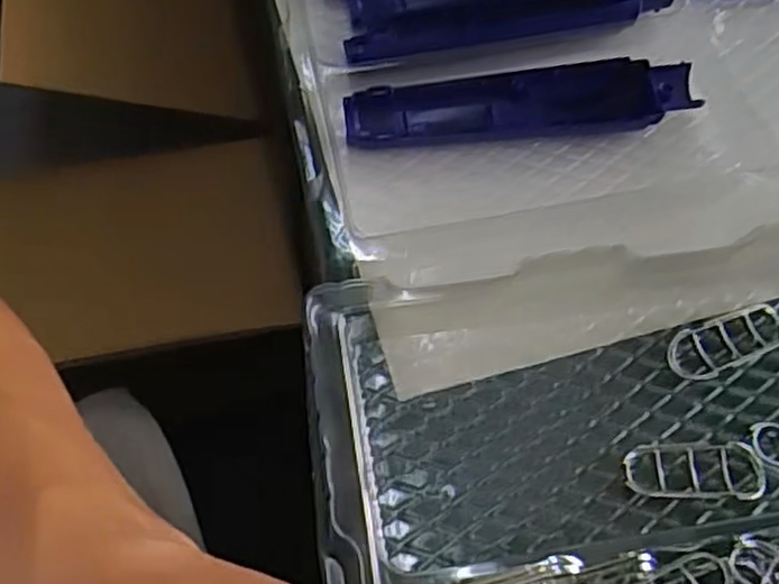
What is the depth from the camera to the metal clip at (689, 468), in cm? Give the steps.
Edges: (623, 471), (765, 471)
Actual span parallel to the image plane ~ 5.5 cm
Span in pixels = 765 - 623 = 142 px
Focal length ~ 790 px
Distance = focal length * actual span / span in pixels = 790 * 5.5 / 142 = 30.6 cm
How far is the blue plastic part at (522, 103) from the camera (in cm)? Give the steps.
Edges: (345, 119), (689, 87)
Actual span parallel to the image plane ~ 17.0 cm
Span in pixels = sqrt((689 - 345)**2 + (119 - 87)**2) = 345 px
Distance = focal length * actual span / span in pixels = 790 * 17.0 / 345 = 38.9 cm
